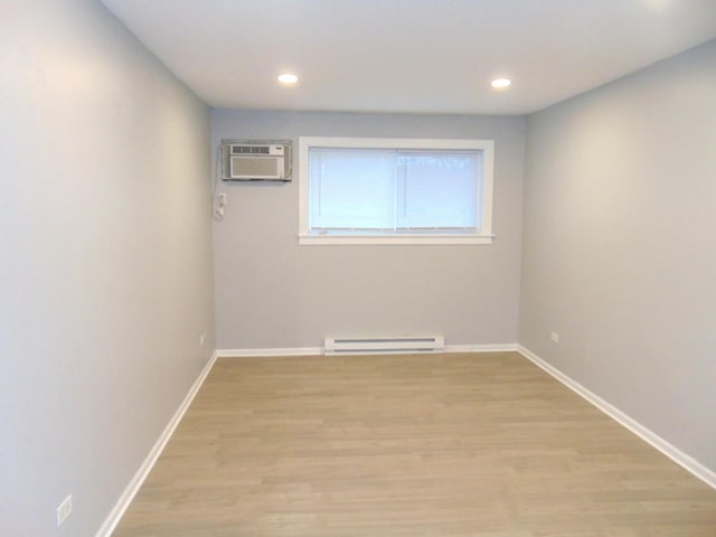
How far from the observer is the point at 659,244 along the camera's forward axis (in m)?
2.88

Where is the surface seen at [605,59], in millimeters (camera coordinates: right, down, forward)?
(1527, -1285, 2842)

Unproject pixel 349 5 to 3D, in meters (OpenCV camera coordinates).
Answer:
(-0.04, -1.21, 2.11)

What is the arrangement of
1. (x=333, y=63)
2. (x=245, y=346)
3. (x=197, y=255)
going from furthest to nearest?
(x=245, y=346)
(x=197, y=255)
(x=333, y=63)

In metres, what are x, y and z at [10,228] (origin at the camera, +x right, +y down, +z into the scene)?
(-1.08, -0.12, 1.44)

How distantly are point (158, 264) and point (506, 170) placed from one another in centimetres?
345

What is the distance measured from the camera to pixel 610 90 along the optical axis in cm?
334

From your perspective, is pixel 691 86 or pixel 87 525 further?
pixel 691 86

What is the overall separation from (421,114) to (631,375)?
2.92 m

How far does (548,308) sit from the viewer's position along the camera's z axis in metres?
4.27

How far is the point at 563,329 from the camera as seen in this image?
4.02m

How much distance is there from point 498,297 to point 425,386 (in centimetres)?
146

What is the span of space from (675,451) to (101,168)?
3.49 m

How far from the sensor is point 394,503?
232cm

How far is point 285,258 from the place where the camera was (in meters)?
4.59

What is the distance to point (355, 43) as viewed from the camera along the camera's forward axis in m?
2.58

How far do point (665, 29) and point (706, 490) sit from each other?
2415 mm

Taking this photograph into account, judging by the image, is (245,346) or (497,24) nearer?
(497,24)

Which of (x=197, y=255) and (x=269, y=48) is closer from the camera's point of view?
(x=269, y=48)

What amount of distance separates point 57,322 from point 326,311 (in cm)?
310

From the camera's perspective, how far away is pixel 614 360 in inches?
131

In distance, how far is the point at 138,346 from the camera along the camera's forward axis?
2525mm

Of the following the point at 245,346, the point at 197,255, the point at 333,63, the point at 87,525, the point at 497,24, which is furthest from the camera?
the point at 245,346
